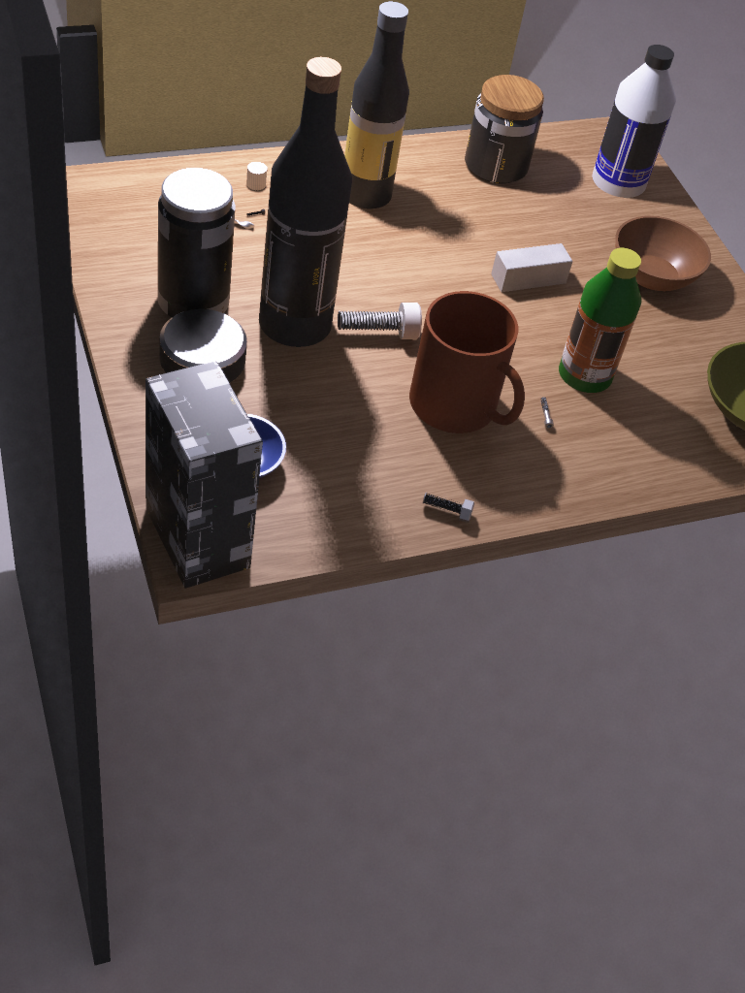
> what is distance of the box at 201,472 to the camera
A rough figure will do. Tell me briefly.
1.1 metres.
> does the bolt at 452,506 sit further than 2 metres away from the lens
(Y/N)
N
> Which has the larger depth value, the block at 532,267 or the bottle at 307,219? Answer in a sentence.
That's the block.
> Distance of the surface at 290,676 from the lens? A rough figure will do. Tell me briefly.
2.0 metres.
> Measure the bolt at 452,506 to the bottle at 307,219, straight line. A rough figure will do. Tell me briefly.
Approximately 0.3 metres.
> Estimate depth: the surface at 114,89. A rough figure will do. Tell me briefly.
2.6 metres from the camera.
